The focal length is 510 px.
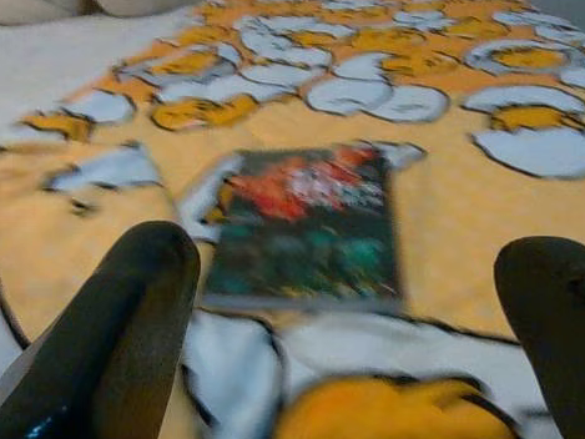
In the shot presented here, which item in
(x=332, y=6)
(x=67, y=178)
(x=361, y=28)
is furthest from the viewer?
(x=332, y=6)

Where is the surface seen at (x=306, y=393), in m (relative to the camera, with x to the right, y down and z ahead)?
(0.008, 0.101, 0.296)

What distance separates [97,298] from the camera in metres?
0.071

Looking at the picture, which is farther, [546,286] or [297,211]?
[297,211]

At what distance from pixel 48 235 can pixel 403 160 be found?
30.6 centimetres

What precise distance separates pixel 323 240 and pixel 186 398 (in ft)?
0.473

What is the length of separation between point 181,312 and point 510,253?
6.4 centimetres

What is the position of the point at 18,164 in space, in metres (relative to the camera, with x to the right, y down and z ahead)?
(-0.225, -0.046, 0.425)

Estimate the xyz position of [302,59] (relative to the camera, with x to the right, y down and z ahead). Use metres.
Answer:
(0.016, -0.254, 0.805)

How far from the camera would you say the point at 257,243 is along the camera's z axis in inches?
14.85

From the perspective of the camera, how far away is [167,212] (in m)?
0.390

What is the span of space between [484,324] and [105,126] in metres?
0.462

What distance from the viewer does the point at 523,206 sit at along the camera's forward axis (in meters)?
0.403

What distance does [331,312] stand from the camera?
329 millimetres

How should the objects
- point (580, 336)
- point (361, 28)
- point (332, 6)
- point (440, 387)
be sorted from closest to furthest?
point (580, 336) < point (440, 387) < point (361, 28) < point (332, 6)

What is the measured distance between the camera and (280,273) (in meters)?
0.349

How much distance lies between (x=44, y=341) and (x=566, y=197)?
430mm

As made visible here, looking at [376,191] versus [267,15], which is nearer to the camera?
[376,191]

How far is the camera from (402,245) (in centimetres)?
37.6

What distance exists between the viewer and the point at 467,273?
34.7 cm

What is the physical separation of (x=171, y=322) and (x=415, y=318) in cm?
25.7

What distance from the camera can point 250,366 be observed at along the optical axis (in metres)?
0.309

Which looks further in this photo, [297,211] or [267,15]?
[267,15]
